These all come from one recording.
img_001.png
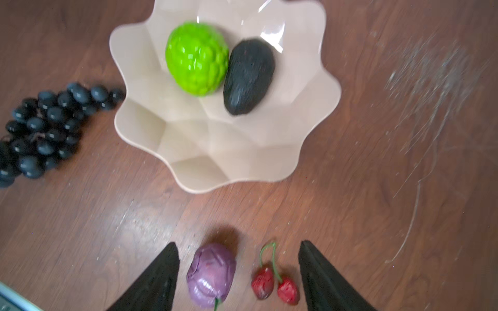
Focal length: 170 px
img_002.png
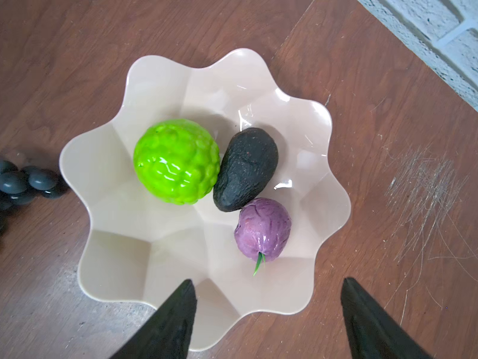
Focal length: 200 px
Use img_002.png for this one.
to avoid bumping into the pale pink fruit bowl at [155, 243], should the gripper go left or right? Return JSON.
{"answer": "right"}
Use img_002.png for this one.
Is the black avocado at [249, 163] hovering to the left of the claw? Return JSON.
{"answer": true}
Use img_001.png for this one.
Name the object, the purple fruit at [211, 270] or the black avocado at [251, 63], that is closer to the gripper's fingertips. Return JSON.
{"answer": "purple fruit"}
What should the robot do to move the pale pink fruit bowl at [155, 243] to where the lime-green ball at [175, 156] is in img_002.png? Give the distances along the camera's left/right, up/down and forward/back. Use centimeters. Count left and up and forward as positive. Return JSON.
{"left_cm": -3.8, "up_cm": 8.0, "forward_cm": -3.9}
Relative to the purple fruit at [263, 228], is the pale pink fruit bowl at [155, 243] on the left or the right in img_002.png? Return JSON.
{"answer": "left"}
